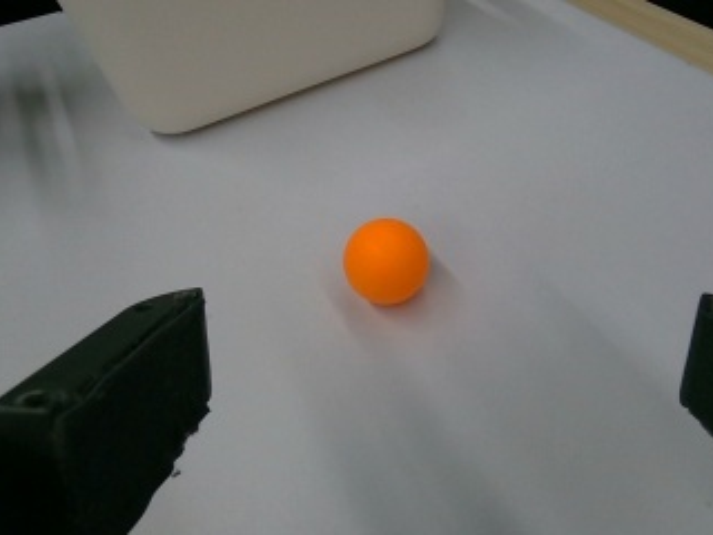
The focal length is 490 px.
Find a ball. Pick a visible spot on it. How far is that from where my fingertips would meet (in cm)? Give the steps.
Where the fingertips would meet: at (434, 295), depth ≈ 11.2 cm
Ball: at (386, 261), depth ≈ 21.2 cm
Forward = object depth - fingertip depth = 21.2 - 11.2 = 10.0 cm
Right of the fingertips ≈ -1.3 cm
Down from the fingertips ≈ -0.9 cm
Total distance = √(forward² + right² + down²) = √(10.0² + (-1.3)² + (-0.9)²) = 10.1 cm
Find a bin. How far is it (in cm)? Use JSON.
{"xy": [261, 45], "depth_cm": 30.5}
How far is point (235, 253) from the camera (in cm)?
26.7
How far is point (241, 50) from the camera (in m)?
0.301
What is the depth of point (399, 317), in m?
0.231
